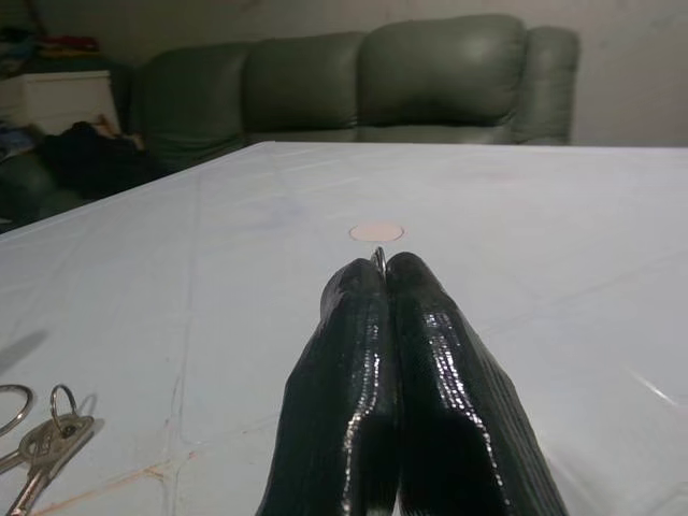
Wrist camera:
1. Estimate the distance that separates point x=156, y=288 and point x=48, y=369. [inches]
Around 3.7 inches.
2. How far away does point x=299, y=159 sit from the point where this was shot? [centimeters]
Around 71.4 centimeters.
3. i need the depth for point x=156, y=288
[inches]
Around 13.0 inches.
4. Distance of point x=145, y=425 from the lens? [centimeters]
Around 20.4 centimeters.
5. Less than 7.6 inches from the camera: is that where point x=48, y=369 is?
No.
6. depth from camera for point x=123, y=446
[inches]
Around 7.6 inches.
